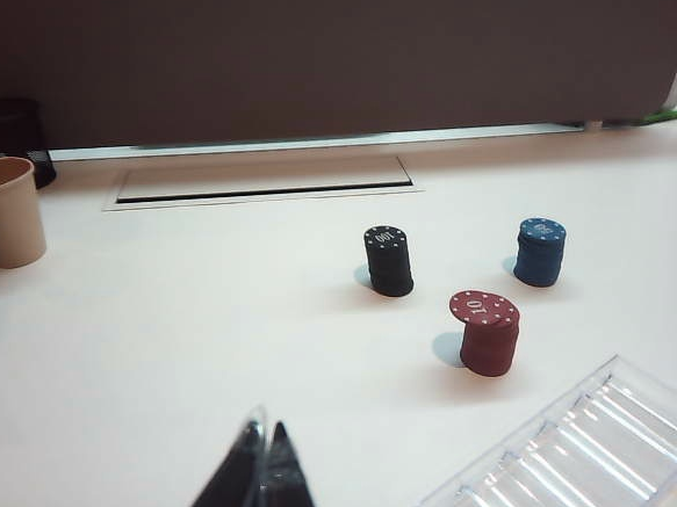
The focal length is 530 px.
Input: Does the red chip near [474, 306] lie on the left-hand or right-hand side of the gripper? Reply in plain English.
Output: To center on the red chip near [474, 306], the arm must translate right.
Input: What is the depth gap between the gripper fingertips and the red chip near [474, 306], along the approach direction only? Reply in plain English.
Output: The gripper's remaining advance to be level with the red chip near [474, 306] is 0.255 m.
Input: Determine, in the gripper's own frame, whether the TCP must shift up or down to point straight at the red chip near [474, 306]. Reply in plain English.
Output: In the gripper frame, the vertical direction toward the red chip near [474, 306] is down.
